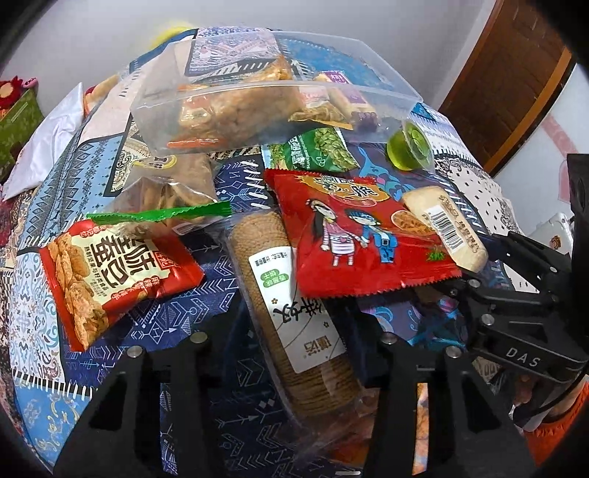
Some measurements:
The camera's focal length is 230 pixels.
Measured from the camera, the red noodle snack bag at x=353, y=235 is 3.7 inches away.
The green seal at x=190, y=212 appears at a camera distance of 3.5 inches.
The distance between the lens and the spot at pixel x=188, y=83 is 9.5 inches.
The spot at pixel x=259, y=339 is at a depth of 3.8 inches.
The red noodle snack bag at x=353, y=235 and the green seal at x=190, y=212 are 2.8 inches apart.
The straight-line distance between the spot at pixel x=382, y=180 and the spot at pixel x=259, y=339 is 6.6 inches.
